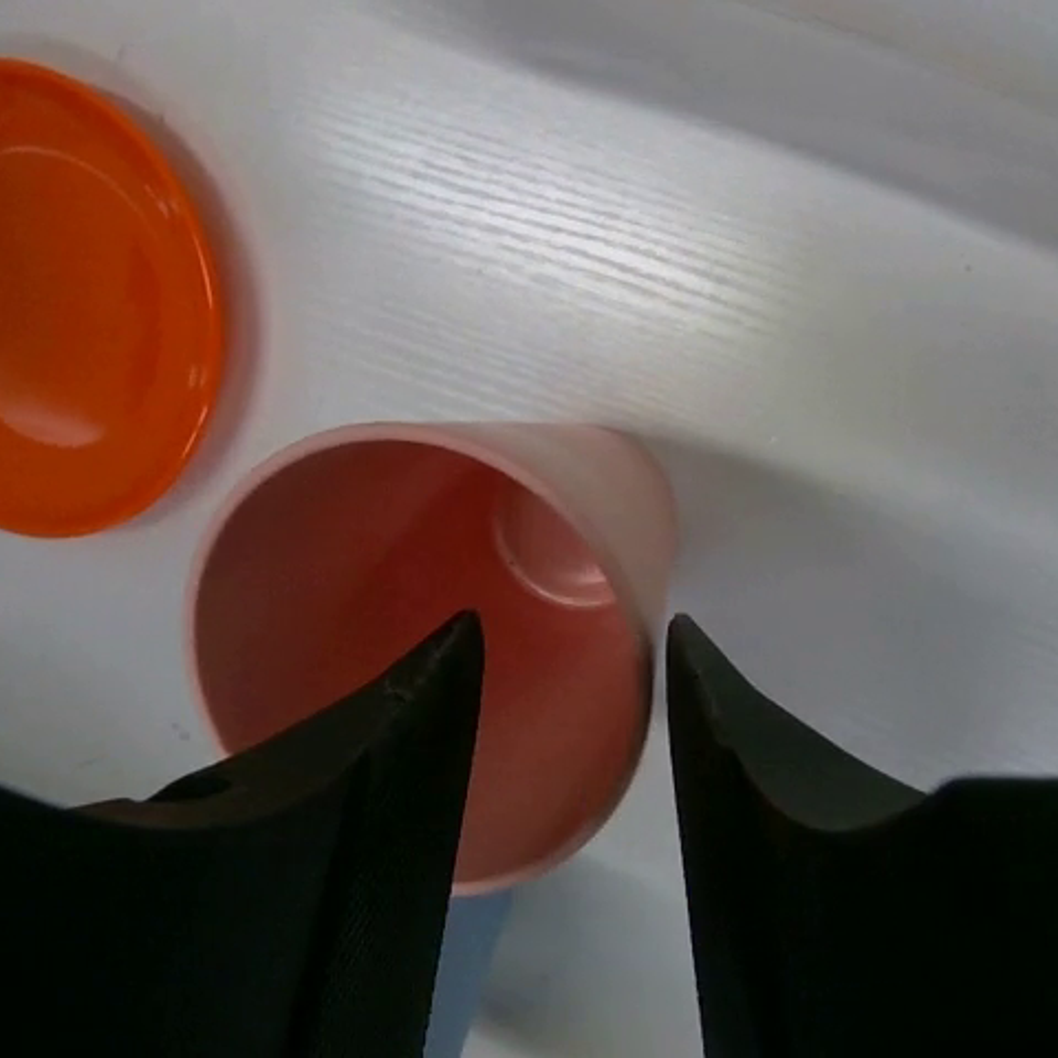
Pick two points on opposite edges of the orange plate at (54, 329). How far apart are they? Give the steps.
Actual span: about 14.8 cm
Edges: (51, 71), (51, 534)
Apparent span = 534 - 71 = 463 px
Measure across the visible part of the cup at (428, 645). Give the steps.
Actual span: about 8.2 cm
Edges: (190, 608), (652, 680)
Apparent span = sqrt((652 - 190)^2 + (680 - 608)^2) = 468 px
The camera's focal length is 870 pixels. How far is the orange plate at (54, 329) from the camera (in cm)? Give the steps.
Distance from the camera = focal length * actual span / apparent span = 870 * 14.8 / 463 = 27.8 cm
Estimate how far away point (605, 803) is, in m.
0.14
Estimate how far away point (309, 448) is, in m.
0.14
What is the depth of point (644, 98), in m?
0.24
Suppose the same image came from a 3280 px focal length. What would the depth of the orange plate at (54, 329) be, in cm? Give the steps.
Distance from the camera = focal length * actual span / apparent span = 3280 * 14.8 / 463 = 104.8 cm
